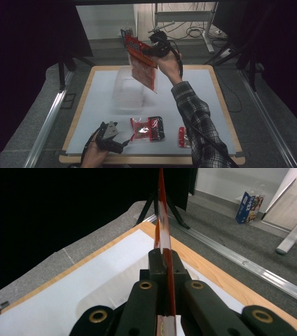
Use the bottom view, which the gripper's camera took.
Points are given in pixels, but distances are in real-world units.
How far do you reckon point (x=39, y=229) is from point (x=281, y=218)? -> 201.5 cm.
How far do you reckon point (x=246, y=273) is from point (x=288, y=182)? -> 108.0 cm.
How far do you reckon point (x=110, y=275) is from point (x=233, y=221)? -> 141.9 cm.
Find the distance between point (x=233, y=221) and the camera. -> 145.9 cm.
Is point (x=246, y=273) nearer the camera than point (x=110, y=275) is? -> No.
